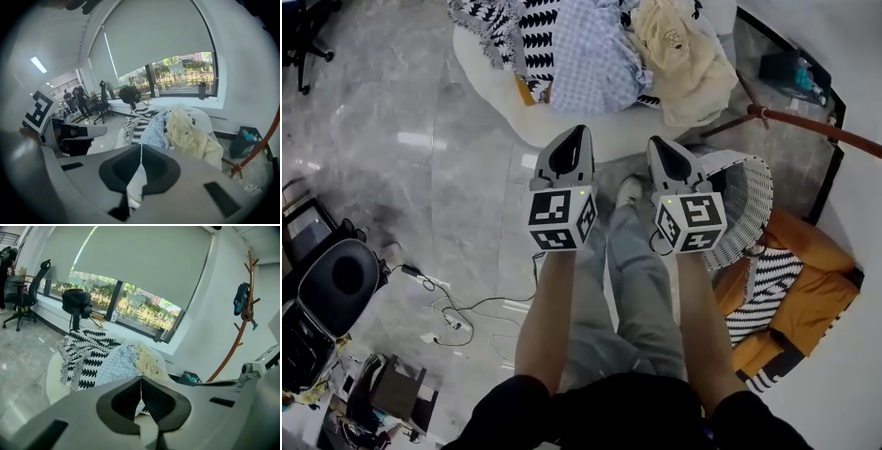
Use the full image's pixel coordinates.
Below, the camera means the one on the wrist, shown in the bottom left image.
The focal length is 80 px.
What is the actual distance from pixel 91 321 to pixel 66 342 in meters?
0.399

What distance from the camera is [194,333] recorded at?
2.516 feet

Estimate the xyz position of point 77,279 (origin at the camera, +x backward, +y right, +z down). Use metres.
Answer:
(-0.804, -0.926, -0.879)

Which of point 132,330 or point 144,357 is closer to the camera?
point 144,357

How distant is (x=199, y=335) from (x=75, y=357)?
1140mm

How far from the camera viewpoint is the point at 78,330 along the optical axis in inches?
19.91

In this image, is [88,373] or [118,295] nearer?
[88,373]

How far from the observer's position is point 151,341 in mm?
997

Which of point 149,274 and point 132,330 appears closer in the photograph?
point 149,274

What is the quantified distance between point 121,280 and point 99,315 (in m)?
0.505

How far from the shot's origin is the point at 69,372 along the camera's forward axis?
0.323m

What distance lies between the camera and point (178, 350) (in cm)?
84.3

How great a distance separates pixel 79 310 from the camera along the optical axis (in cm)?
71.3

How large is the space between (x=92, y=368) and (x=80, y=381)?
10.0 centimetres

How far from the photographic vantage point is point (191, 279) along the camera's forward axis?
725mm

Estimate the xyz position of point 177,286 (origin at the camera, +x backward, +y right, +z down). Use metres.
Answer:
(-0.769, 0.438, -0.607)

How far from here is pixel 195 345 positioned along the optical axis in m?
0.818

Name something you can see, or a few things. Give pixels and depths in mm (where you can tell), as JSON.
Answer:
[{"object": "checked shirt", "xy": [117, 363], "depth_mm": 387}, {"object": "office chair", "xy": [33, 291]}]
